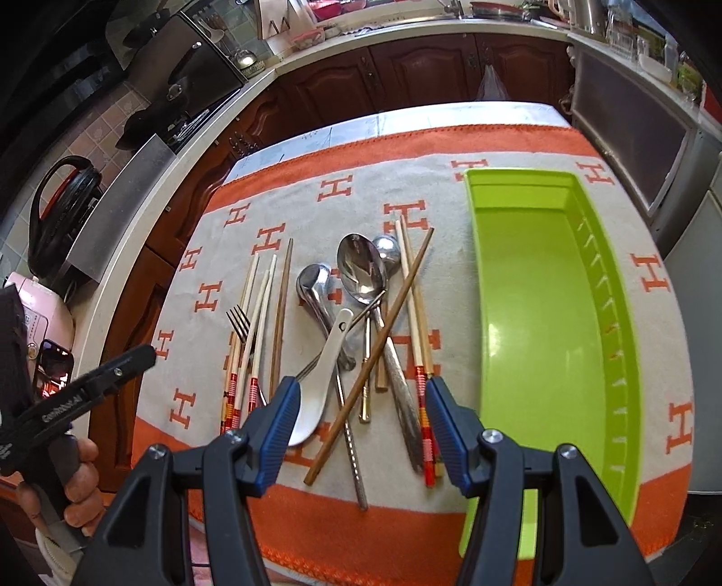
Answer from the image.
farther of point x=280, y=512 and point x=223, y=240 = Point x=223, y=240.
farther of point x=487, y=484 and point x=167, y=395 = Point x=167, y=395.
farther of point x=315, y=241 and point x=264, y=517 = Point x=315, y=241.
